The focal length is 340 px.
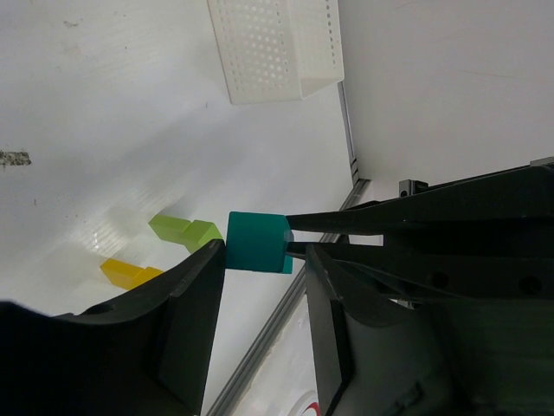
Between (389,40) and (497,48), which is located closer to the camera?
(497,48)

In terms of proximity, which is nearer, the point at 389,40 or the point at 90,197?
the point at 90,197

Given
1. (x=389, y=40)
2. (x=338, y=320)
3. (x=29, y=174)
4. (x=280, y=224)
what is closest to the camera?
(x=338, y=320)

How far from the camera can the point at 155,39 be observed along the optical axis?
0.324 m

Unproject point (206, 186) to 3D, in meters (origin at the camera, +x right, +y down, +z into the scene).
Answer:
(-0.084, -0.029, 0.403)

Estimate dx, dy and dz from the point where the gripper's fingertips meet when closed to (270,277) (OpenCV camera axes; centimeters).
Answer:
(-0.4, 8.9, 39.3)

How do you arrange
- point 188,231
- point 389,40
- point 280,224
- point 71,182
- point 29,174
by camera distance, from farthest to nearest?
point 389,40 → point 188,231 → point 71,182 → point 29,174 → point 280,224

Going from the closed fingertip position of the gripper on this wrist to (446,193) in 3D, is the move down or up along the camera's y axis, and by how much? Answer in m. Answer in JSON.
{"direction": "up", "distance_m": 0.024}

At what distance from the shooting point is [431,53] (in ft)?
2.061

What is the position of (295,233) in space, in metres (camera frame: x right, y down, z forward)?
(0.032, 0.039, 0.592)

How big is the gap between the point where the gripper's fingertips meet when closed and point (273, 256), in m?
0.005

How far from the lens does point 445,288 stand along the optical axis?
5.73 inches

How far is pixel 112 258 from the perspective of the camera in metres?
0.312

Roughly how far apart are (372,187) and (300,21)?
522 mm

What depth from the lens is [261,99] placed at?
395 mm

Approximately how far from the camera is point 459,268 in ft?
0.472

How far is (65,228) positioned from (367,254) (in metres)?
0.244

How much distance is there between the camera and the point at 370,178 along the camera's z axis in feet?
2.863

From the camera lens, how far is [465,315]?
0.033 m

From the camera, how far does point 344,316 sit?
71mm

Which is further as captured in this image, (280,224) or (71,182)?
(71,182)

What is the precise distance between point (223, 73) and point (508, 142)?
57.2 centimetres

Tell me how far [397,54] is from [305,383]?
68.0cm

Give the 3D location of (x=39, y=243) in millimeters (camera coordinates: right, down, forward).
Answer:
(-184, 25, 260)

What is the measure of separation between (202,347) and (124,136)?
25.7 centimetres

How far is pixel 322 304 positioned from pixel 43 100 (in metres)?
0.269

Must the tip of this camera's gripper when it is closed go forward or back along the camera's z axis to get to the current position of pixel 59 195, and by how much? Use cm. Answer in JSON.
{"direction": "forward", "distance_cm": 11.8}
